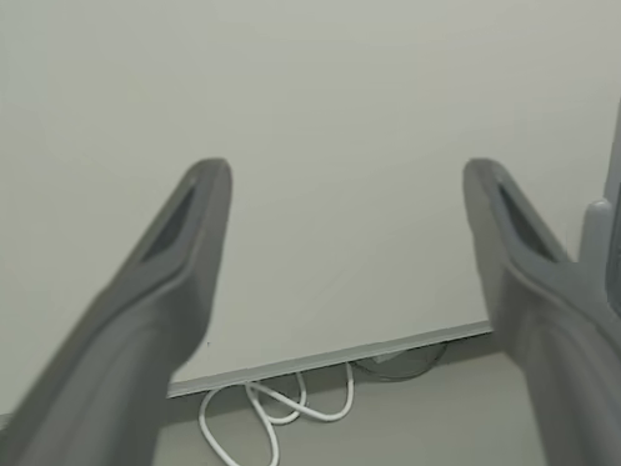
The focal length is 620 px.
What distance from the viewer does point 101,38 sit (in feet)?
1.849

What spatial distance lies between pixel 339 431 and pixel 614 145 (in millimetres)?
501

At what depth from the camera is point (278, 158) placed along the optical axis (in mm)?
658

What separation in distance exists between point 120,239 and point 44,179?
0.098m

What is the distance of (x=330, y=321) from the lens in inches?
30.72

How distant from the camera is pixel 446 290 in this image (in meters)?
0.798

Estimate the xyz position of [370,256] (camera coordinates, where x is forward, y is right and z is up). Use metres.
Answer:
(0.747, 0.074, -0.027)

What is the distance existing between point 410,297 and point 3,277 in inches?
18.10

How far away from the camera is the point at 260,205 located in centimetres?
68.3

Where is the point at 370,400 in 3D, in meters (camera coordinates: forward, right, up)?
(0.842, 0.082, -0.217)

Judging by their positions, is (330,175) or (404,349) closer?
(330,175)

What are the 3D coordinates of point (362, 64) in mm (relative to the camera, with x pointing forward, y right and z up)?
(626, 56, 178)

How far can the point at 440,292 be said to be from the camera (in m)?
0.798

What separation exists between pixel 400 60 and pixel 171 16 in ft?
0.781

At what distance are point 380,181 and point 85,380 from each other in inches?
25.21

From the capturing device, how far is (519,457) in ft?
2.460

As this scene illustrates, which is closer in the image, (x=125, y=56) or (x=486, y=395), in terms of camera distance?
(x=125, y=56)

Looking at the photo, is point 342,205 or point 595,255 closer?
point 342,205

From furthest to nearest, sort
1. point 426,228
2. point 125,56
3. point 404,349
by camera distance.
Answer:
point 404,349 → point 426,228 → point 125,56

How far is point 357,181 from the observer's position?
693 millimetres

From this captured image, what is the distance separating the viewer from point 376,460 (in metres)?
0.761

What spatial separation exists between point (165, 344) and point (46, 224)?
2.002 feet

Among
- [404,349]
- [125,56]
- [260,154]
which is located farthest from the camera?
[404,349]
